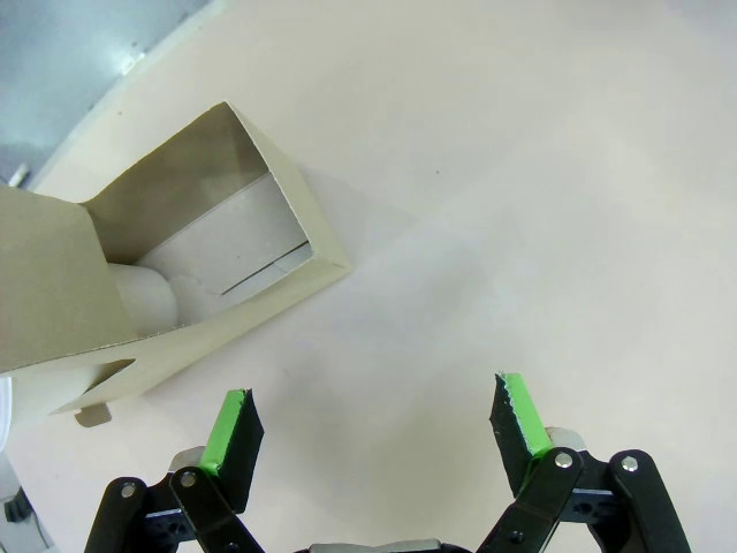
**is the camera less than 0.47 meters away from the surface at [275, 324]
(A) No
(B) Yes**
(B)

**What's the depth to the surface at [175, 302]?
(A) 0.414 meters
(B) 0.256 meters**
(B)

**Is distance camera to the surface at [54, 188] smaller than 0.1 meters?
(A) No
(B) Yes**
(A)

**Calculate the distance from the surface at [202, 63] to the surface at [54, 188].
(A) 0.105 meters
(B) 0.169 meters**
(B)

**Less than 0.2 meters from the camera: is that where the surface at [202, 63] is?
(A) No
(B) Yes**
(A)

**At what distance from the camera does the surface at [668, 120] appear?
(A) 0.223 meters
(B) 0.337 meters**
(A)

